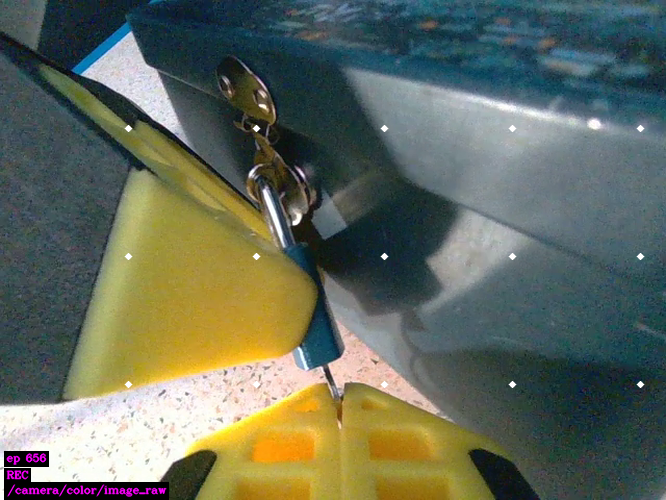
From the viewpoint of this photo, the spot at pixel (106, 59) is 469 mm away.
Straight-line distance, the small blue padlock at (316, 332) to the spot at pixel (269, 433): 20 mm.
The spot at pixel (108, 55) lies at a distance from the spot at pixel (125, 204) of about 537 mm.
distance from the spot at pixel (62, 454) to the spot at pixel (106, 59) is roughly 444 mm
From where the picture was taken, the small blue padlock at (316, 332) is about 79 mm away.
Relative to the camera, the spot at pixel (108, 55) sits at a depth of 477 mm.
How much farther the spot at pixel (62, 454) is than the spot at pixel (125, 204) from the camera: 143 mm.
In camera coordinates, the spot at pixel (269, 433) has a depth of 71 mm.
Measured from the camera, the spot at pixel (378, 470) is 58 mm away.
